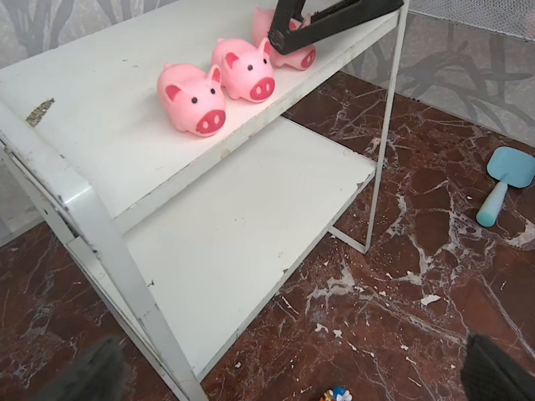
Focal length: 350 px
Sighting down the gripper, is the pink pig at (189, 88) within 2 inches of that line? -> No.
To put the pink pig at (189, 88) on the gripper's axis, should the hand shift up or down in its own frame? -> Up.
